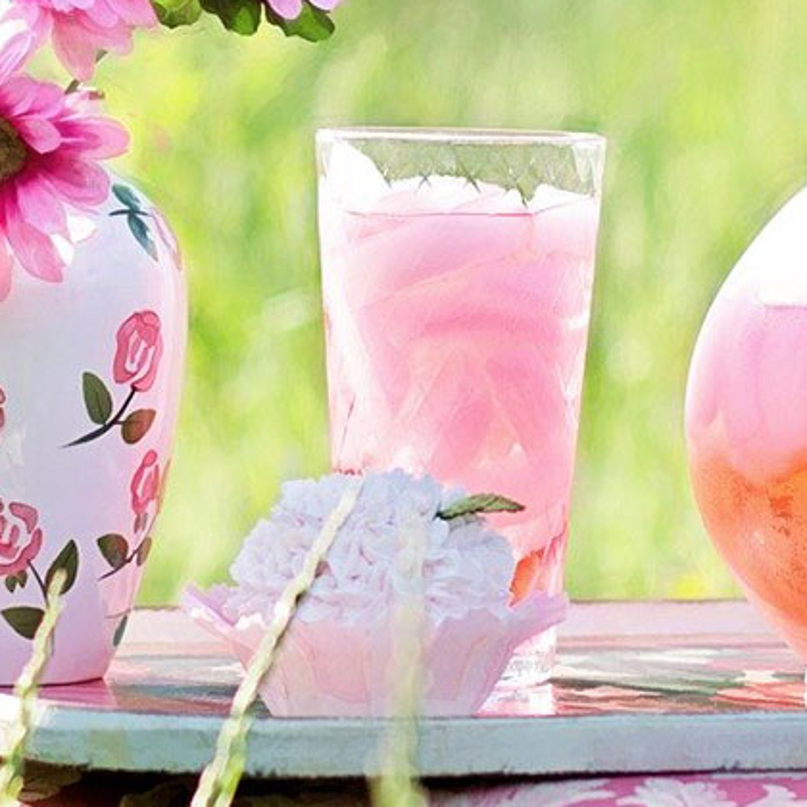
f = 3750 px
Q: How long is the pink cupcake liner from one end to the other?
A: Estimated 106 mm.
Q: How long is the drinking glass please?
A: I'd put the drinking glass at 177 mm.
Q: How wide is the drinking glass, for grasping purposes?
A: That'd be about 86 mm.
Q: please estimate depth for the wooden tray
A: 1062 mm, roughly.
